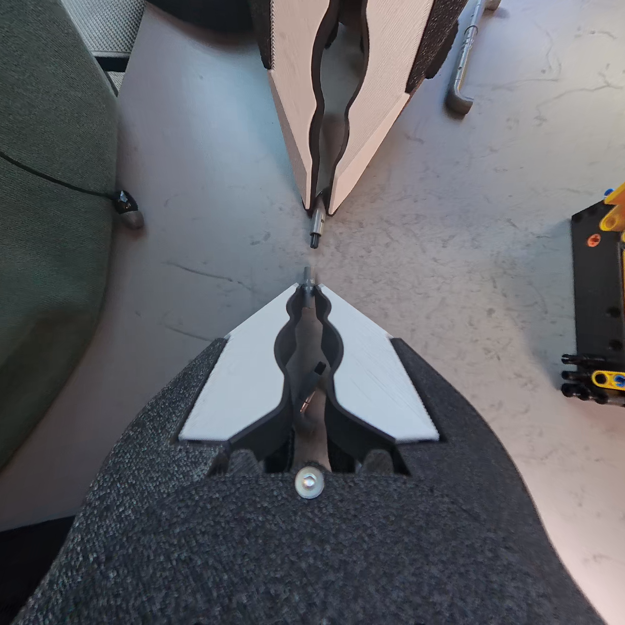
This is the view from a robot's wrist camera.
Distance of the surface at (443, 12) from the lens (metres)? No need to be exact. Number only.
0.10
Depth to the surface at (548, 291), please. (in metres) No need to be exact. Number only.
0.15
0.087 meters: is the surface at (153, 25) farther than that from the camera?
Yes.
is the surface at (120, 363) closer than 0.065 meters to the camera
No.
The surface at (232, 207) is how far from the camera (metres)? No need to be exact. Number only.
0.16
